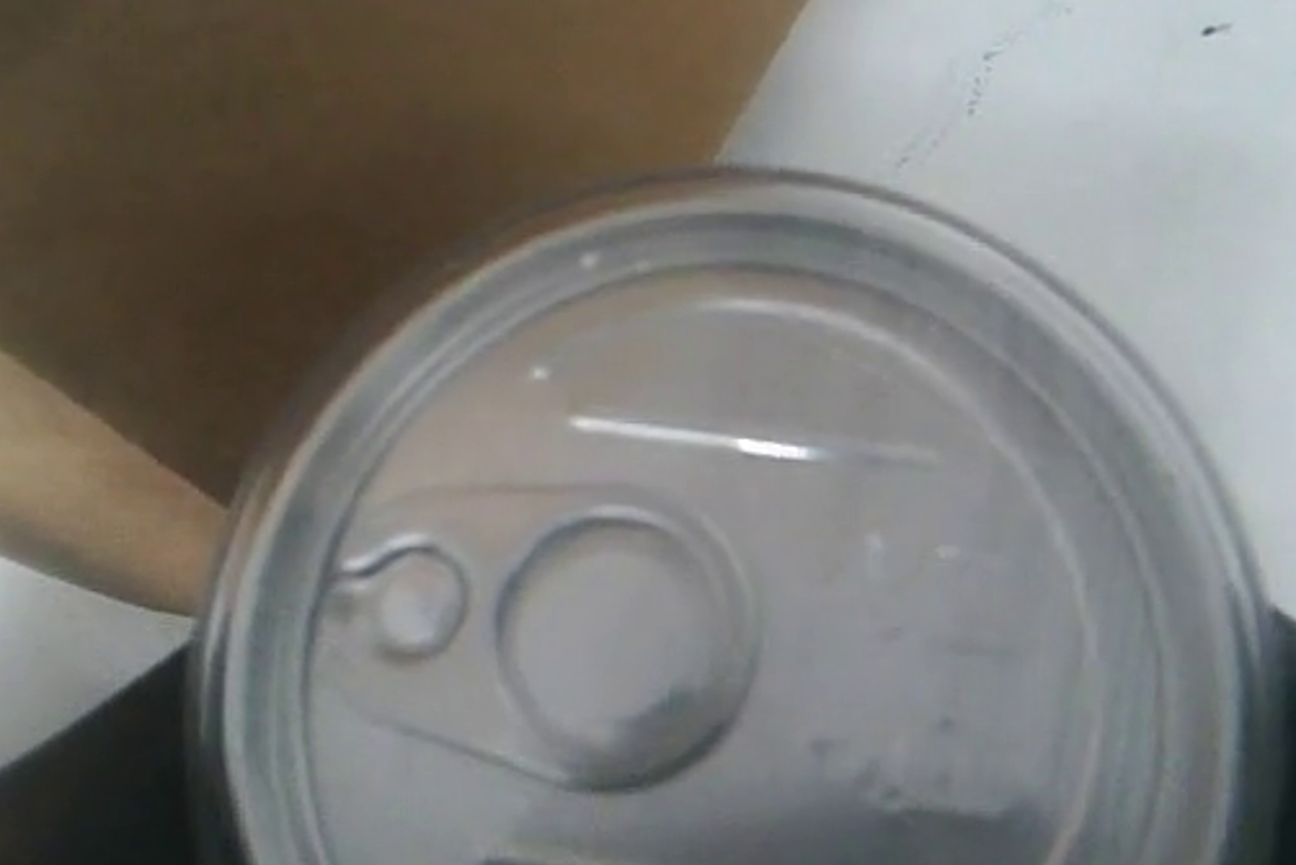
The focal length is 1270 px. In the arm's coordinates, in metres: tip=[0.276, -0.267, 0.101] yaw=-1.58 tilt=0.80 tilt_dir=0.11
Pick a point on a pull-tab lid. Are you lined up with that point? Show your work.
Pull-tab lid: pixel (742, 610)
Spot straight below the gripper: (752, 662)
Gap right in the picture ~ 0.003 m
Gap up in the picture ~ -0.002 m
Picture right, in the arm's axes = (cos(yaw), sin(yaw)) = (cos(-1.58), sin(-1.58)) = (-0.009, -1.000)
Picture up, in the arm's axes = (-sin(yaw), cos(yaw)) = (1.000, -0.009)
Move = gap right * picture right + gap up * picture up = 0.003 * (-0.009, -1.000) + (-0.002) * (1.000, -0.009) = (-0.002, -0.003) m
Goal = tip + move = (0.276, -0.267) + (-0.002, -0.003) = (0.274, -0.270) m
Length of the move = sqrt((-0.002)**2 + (-0.003)**2) = 0.004 m
Lined up (within 0.02 m)? 0.004 < 0.02, so yes
